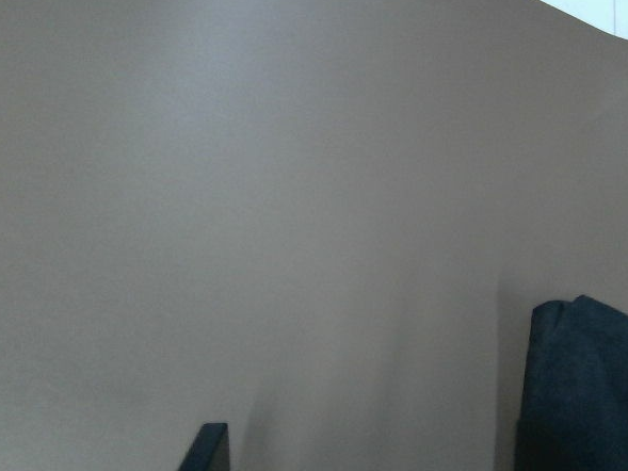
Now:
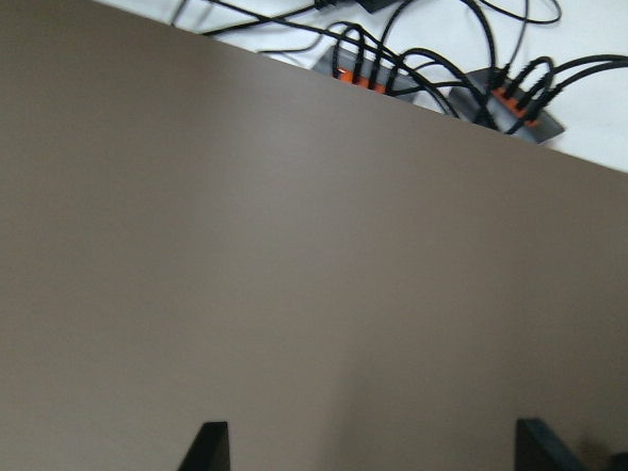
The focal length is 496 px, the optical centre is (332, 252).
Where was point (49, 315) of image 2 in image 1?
[310, 253]
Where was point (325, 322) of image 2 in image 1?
[526, 193]
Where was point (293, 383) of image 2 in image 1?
[529, 252]
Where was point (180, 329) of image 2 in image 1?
[417, 234]
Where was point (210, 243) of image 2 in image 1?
[401, 154]
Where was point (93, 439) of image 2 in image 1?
[398, 347]
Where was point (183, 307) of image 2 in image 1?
[409, 214]
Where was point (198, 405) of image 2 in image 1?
[465, 294]
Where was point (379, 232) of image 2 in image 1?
[528, 103]
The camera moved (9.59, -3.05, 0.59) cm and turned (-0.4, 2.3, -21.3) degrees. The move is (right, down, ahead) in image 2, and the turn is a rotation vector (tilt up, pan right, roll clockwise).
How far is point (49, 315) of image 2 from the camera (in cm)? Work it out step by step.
Same point in image 1: (310, 253)
Lens distortion: small
Without the rotation = (310, 253) rotated by (0.4, -2.3, 21.3) degrees = (292, 238)
Shift in x = 292 - 49 = 243 px
Pixels from centre = 292 - 332 = -40 px
Depth = (focal length × move right - pixels from centre × move ahead) / shift = (496 × 9.59 - (-40) × 0.59) / 243 = (4756.64 - (-23.6)) / 243 = 4780.24 / 243 = 19.7 cm
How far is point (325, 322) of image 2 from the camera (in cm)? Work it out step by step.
Same point in image 1: (526, 193)
Lens distortion: small
Without the rotation = (526, 193) rotated by (0.4, -2.3, 21.3) degrees = (512, 260)
Shift in x = 512 - 325 = 187 px
Pixels from centre = 512 - 332 = 180 px
Depth = (focal length × move right - pixels from centre × move ahead) / shift = (496 × 9.59 - 180 × 0.59) / 187 = (4756.64 - 106.2) / 187 = 4650.44 / 187 = 24.9 cm
